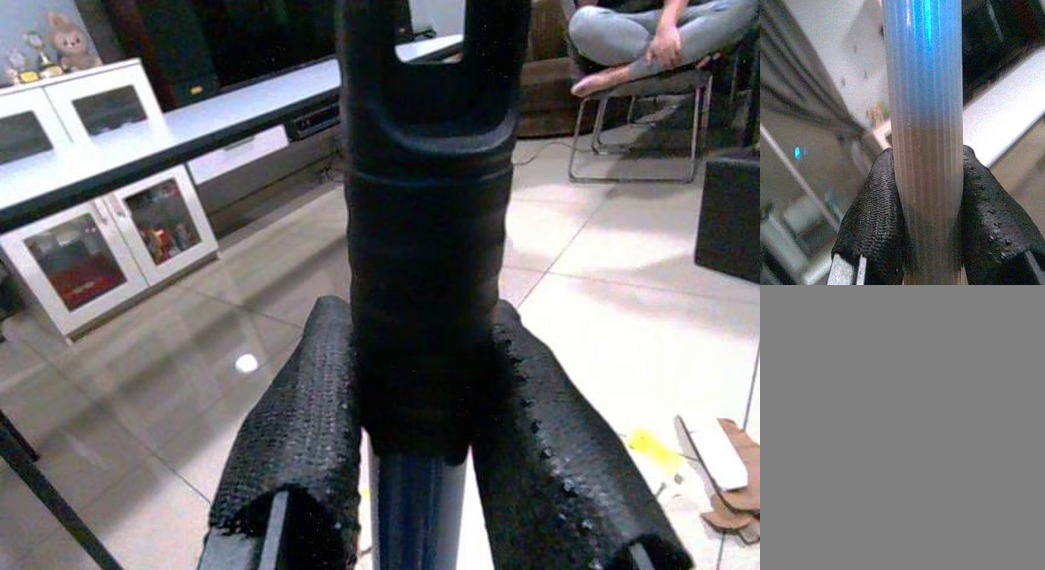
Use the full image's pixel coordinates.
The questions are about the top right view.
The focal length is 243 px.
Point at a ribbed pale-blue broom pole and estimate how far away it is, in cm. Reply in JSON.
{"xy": [924, 119], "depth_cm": 6.1}
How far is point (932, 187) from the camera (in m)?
0.063
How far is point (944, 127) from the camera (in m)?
0.062
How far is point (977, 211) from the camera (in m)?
0.062
